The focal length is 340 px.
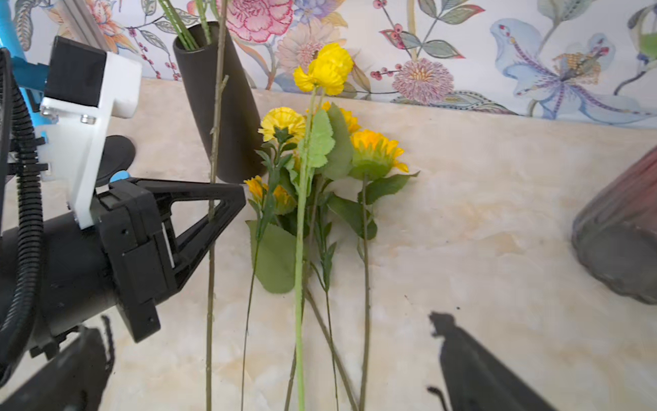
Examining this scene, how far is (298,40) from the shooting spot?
0.57 meters

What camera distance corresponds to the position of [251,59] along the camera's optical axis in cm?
62.9

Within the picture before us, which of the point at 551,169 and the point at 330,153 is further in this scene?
the point at 551,169

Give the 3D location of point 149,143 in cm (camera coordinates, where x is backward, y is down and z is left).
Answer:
(-59.2, -10.9, 34.3)

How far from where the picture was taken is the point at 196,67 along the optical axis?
365mm

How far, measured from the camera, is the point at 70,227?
165 millimetres

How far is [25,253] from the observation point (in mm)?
141

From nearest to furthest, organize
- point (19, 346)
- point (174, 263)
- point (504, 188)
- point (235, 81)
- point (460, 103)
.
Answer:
point (19, 346)
point (174, 263)
point (235, 81)
point (504, 188)
point (460, 103)

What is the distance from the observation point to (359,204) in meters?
0.47

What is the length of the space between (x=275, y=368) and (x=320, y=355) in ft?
0.16

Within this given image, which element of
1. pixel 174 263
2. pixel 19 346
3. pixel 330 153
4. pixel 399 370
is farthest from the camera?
pixel 330 153

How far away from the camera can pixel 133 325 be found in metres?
0.17

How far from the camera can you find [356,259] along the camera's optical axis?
0.44 m

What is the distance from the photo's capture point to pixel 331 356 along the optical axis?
0.38 meters

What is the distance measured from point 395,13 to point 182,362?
513 millimetres

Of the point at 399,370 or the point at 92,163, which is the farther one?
the point at 399,370

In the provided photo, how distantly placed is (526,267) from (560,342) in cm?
7.0

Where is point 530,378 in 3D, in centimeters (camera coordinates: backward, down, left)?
(-36.3, 14.1, -17.5)

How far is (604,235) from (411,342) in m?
0.21

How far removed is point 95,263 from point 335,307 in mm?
282

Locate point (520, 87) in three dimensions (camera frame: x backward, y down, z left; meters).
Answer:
(-0.540, -0.167, -0.277)

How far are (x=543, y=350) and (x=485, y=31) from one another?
0.37 m

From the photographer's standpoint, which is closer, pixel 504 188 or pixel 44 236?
pixel 44 236
